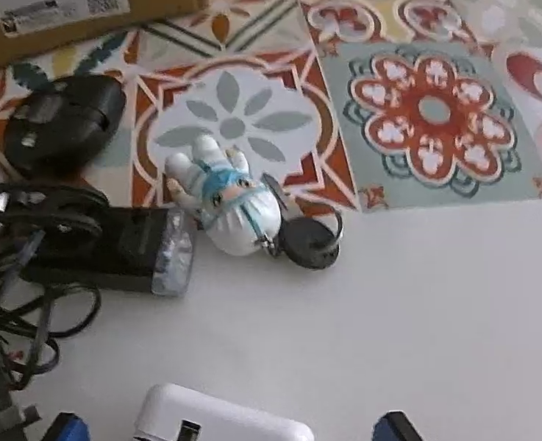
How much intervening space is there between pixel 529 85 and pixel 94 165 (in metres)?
0.219

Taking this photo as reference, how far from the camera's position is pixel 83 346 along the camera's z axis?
0.499 ft

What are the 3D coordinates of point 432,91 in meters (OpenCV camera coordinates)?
(0.077, -0.063, 0.201)

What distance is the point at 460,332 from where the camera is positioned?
5.79 inches

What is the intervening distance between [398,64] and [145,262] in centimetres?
15.5

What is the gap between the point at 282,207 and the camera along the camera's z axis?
16.7 centimetres

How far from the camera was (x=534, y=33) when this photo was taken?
0.742ft

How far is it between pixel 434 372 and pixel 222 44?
0.184 metres

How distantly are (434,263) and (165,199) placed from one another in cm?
10.7

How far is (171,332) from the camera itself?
153 millimetres

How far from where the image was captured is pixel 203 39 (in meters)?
0.228

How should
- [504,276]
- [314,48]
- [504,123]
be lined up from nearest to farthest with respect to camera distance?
[504,276], [504,123], [314,48]

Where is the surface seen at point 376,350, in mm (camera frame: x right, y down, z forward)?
(36, 43, 146)

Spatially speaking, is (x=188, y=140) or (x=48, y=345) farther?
(x=188, y=140)

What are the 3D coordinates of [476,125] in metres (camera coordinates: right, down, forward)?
(0.094, -0.046, 0.190)

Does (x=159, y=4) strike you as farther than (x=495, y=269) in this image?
Yes

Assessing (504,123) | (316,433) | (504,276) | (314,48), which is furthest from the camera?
(314,48)

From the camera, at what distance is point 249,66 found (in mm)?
214

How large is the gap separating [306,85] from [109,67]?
0.345 feet

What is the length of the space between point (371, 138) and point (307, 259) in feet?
0.219

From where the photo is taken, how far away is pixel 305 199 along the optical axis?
0.176 meters

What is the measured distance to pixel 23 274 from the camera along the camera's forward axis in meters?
0.154

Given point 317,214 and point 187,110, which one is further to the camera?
point 187,110
